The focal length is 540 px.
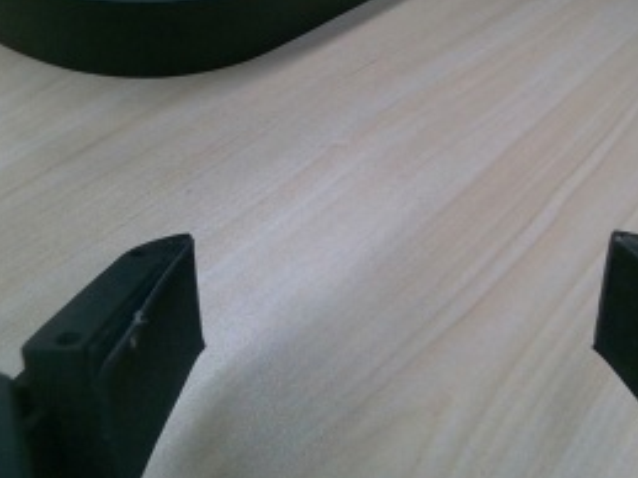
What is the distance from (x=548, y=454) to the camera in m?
0.13

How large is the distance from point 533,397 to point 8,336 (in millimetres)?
132

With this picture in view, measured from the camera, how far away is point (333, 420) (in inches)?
5.17

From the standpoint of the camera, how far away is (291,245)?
0.15 metres

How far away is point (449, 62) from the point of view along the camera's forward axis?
7.73 inches

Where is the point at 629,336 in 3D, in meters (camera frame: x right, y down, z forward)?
(0.050, 0.016, 0.084)

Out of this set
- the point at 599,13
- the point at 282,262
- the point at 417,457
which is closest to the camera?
the point at 417,457

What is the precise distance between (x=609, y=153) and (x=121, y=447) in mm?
182

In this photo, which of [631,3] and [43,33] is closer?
[43,33]

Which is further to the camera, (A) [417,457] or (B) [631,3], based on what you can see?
(B) [631,3]

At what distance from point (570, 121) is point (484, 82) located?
0.114 ft

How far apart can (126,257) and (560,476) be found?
0.377 feet

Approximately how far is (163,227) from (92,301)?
0.250 feet

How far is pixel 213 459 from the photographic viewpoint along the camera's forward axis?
0.407 feet

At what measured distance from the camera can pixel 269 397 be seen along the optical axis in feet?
0.43

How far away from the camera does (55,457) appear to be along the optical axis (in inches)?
2.69

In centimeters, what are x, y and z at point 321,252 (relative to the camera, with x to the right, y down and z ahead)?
(0.1, 0.4, 15.2)

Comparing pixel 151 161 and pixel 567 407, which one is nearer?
pixel 567 407

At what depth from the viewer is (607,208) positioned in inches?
6.82

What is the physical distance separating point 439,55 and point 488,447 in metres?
0.14

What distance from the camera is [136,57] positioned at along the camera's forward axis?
0.17 m

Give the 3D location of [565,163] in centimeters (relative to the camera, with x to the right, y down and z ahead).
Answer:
(8.6, -2.6, 18.0)

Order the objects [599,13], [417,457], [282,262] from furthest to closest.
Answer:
[599,13] → [282,262] → [417,457]
